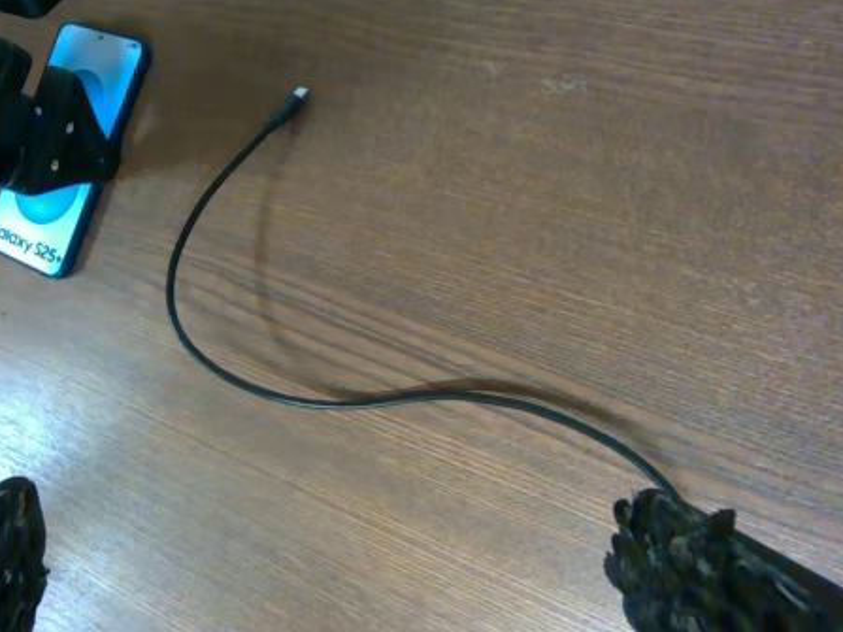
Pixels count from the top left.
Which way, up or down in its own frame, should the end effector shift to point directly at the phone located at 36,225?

Move the gripper down.

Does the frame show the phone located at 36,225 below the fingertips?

No.

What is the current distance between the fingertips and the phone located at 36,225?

Around 359 mm, I'd say.

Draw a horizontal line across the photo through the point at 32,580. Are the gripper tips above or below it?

In the photo, the gripper tips are above the point at 32,580.

